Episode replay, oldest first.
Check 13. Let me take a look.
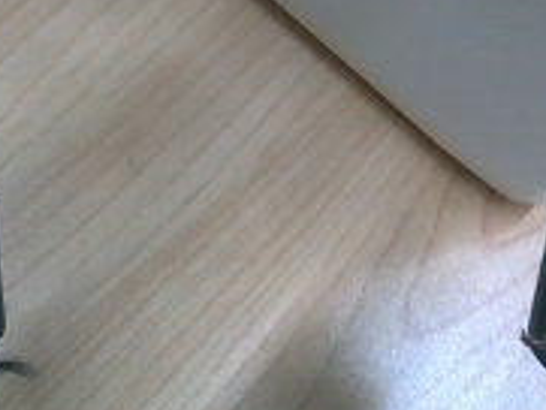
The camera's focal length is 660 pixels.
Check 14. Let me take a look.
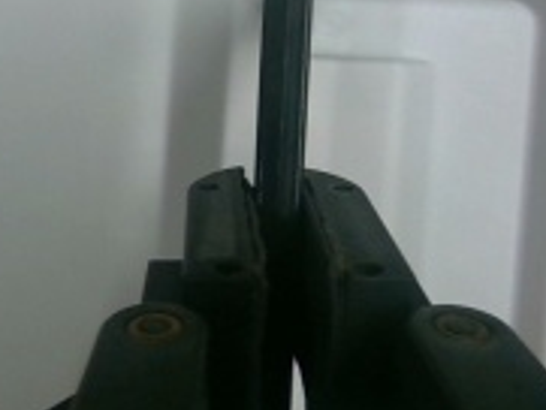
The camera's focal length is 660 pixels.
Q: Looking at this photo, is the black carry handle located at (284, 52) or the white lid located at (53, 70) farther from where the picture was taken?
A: white lid
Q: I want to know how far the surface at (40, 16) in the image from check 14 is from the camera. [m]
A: 0.271
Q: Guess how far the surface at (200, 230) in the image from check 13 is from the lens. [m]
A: 0.127
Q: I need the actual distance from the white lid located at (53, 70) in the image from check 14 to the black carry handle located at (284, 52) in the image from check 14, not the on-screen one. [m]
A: 0.204
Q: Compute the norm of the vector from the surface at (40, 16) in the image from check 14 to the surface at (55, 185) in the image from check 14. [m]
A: 0.072
